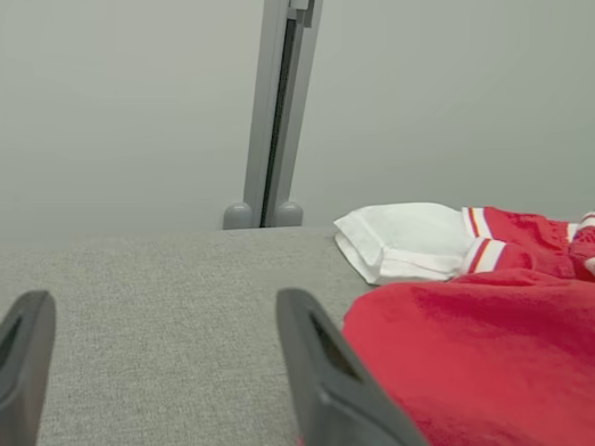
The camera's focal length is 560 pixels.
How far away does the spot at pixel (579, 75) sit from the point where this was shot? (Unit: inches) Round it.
34

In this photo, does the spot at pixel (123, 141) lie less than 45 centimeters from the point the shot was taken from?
no

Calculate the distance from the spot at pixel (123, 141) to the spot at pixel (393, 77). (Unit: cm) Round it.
35

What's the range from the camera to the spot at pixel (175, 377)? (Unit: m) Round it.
0.27

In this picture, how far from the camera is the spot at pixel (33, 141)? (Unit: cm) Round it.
64

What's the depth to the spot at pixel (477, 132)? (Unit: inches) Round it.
33

